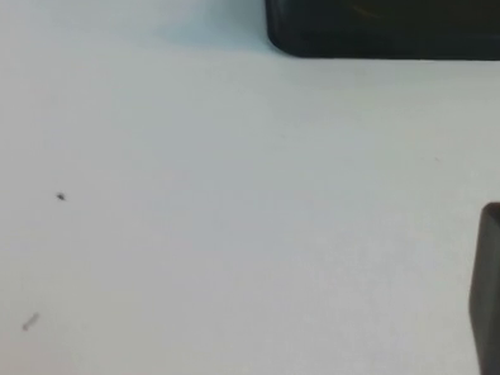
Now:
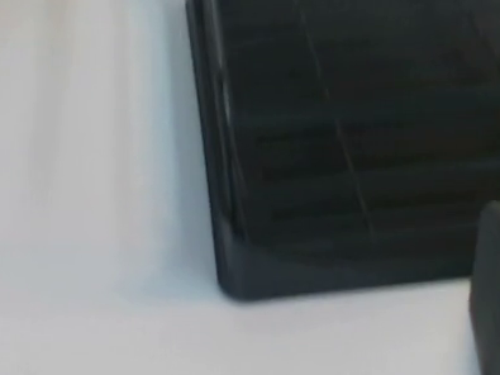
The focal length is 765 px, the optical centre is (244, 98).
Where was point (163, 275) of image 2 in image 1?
[206, 29]
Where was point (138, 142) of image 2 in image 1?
out of view
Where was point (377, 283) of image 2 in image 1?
[448, 43]
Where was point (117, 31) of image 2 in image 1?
out of view
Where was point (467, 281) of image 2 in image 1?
out of view
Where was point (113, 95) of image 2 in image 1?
out of view
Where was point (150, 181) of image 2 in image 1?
out of view
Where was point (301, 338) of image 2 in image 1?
[357, 89]
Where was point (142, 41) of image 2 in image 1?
out of view
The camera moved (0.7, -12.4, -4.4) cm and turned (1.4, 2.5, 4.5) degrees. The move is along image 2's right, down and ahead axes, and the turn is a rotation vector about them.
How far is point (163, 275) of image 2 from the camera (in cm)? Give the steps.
Match in image 1: (206, 29)
Lens distortion: small
Without the rotation = (206, 29) rotated by (-1.4, -2.5, -4.5) degrees = (168, 52)
Shift in y = 52 - 275 = -223 px
Pixels from centre = 52 - 98 = -46 px
Depth = (focal length × move down - pixels from centre × move ahead) / shift = (765 × (-12.4) - (-46) × (-4.4)) / (-223) = (-9486 - 202.4) / (-223) = -9688.4 / (-223) = 43.4 cm
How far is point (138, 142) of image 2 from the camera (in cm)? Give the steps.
Match in image 1: out of view, so can't triangulate
Depth ≈ 51.7 cm
